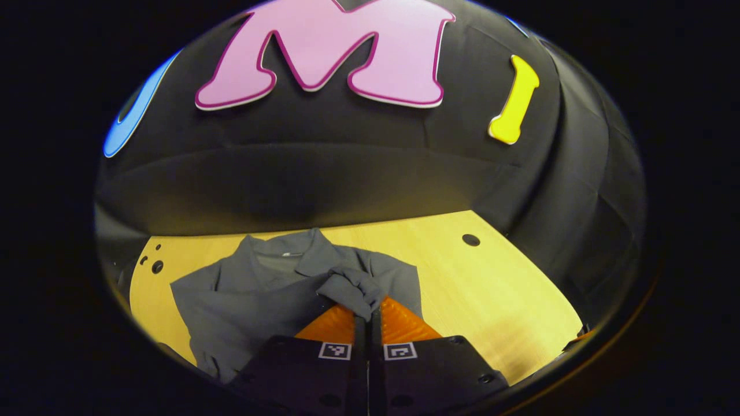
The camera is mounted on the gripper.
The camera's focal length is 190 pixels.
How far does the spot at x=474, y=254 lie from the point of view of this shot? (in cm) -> The camera is 40.5 cm from the spot at x=474, y=254.
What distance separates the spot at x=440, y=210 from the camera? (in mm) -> About 490 mm.
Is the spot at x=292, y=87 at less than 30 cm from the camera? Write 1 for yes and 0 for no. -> 1
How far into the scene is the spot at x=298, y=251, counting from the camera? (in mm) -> The camera is 353 mm from the spot at x=298, y=251.
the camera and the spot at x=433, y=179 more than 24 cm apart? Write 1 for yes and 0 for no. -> 1
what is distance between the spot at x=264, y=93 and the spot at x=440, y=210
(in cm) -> Roughly 49.6 cm.
